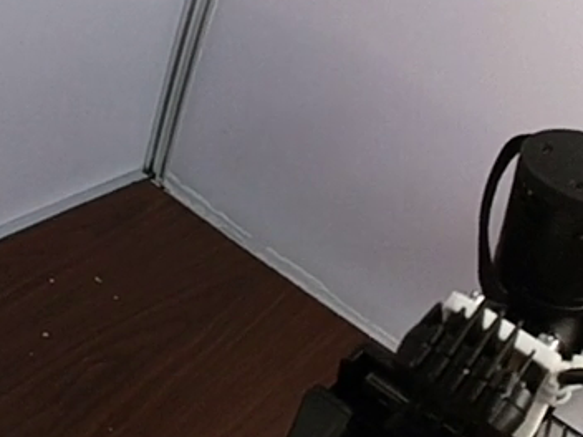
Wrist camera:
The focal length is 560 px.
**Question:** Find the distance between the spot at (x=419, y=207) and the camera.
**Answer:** 717mm.

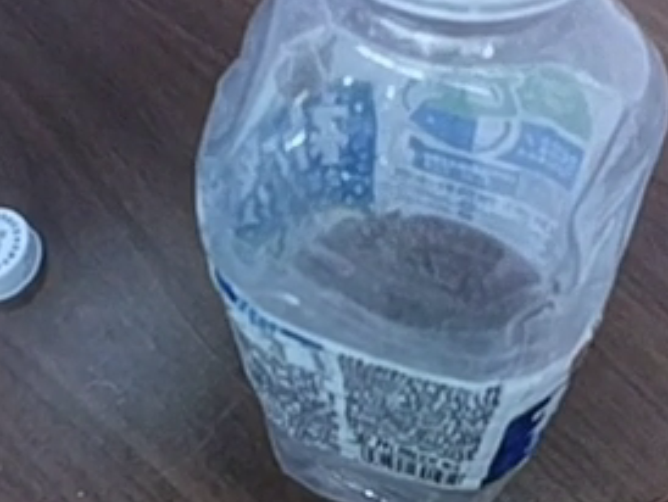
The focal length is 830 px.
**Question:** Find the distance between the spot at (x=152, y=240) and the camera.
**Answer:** 275mm.

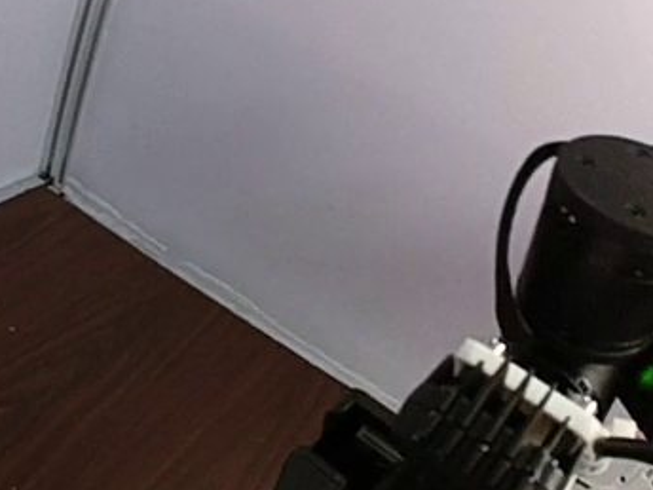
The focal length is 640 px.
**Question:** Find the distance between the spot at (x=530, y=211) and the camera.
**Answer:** 616mm.

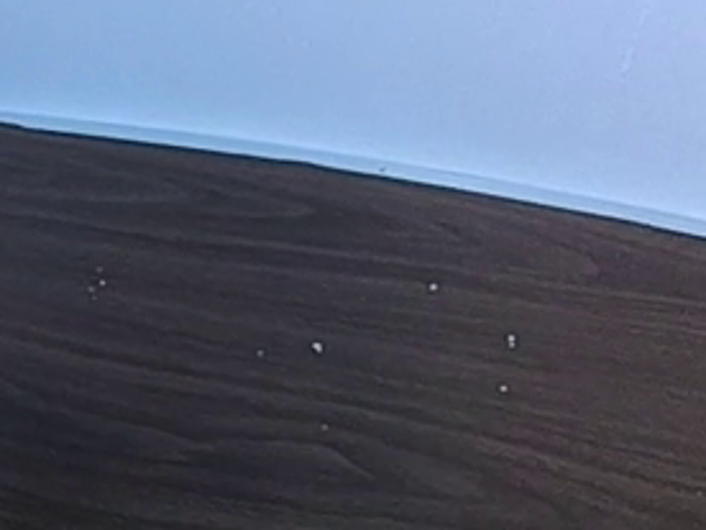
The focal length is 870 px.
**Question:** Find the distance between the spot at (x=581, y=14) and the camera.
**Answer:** 525mm.

